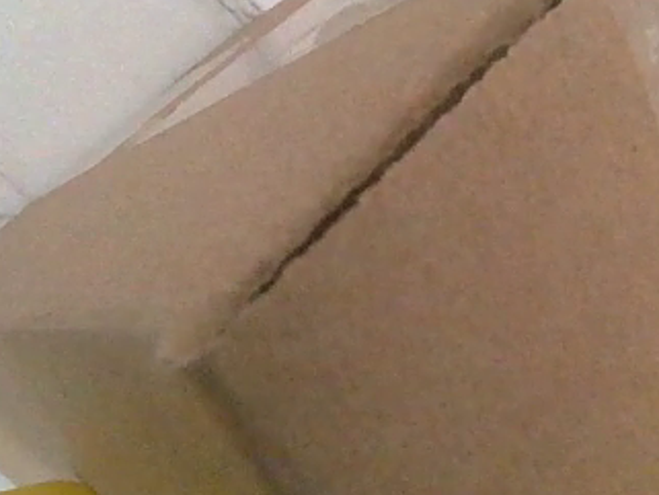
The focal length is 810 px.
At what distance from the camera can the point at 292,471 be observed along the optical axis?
54 mm

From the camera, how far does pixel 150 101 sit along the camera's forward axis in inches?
8.50

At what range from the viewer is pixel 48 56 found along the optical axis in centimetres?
20.3

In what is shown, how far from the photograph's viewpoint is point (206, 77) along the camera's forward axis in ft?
0.662

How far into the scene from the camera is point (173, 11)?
223 mm

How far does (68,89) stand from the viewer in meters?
0.205

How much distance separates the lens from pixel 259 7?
23.8 centimetres
